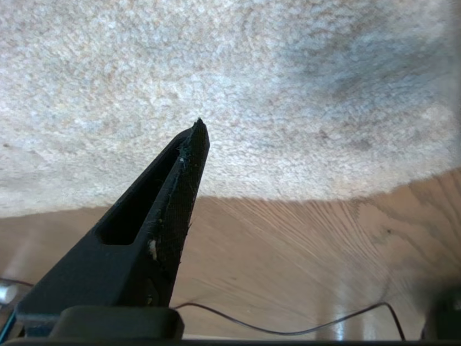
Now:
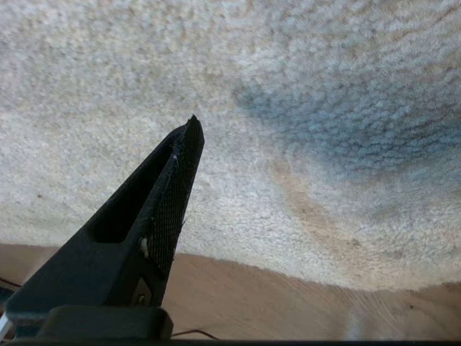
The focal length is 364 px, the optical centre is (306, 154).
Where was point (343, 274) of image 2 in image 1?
[317, 181]
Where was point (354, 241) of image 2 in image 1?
[322, 133]
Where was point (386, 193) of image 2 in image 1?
[344, 68]
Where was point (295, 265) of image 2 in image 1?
[270, 182]
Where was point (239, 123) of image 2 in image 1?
[196, 6]
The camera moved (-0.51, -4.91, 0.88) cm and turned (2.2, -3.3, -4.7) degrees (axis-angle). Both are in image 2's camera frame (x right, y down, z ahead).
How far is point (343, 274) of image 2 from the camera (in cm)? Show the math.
Match in image 1: (317, 181)
Lens distortion: small
Without the rotation = (317, 181) rotated by (-2.2, 3.3, 4.7) degrees = (335, 197)
Parallax in y = 197 - 274 = -77 px
Pixels from centre = 197 - 154 = 43 px
Depth = (focal length · move down - pixels from centre · move ahead) / parallax = (364 · (-4.91) - 43 · 0.88) / (-77) = (-1787.24 - 37.84) / (-77) = -1825.08 / (-77) = 23.7 cm
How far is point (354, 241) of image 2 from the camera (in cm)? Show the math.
Match in image 1: (322, 133)
Lens distortion: small
Without the rotation = (322, 133) rotated by (-2.2, 3.3, 4.7) degrees = (344, 149)
Parallax in y = 149 - 241 = -92 px
Pixels from centre = 149 - 154 = -5 px
Depth = (focal length · move down - pixels from centre · move ahead) / parallax = (364 · (-4.91) - (-5) · 0.88) / (-92) = (-1787.24 - (-4.4)) / (-92) = -1782.84 / (-92) = 19.4 cm
